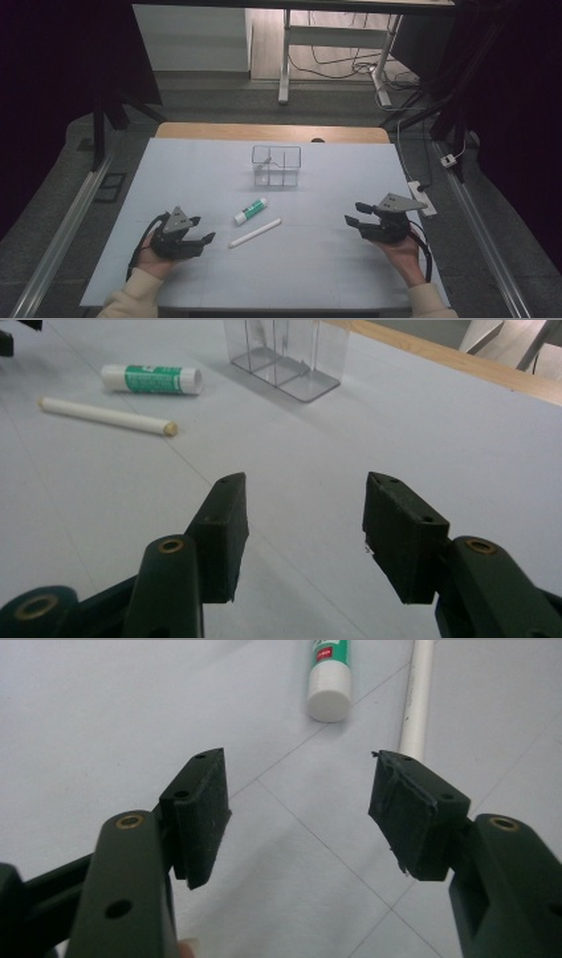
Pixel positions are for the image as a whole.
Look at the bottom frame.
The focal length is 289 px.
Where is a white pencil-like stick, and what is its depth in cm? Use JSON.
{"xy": [417, 700], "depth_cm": 17.1}
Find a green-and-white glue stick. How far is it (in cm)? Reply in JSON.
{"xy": [328, 670], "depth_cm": 16.4}
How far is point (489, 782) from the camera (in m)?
0.153
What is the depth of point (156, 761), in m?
0.166
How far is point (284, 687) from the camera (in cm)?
19.4
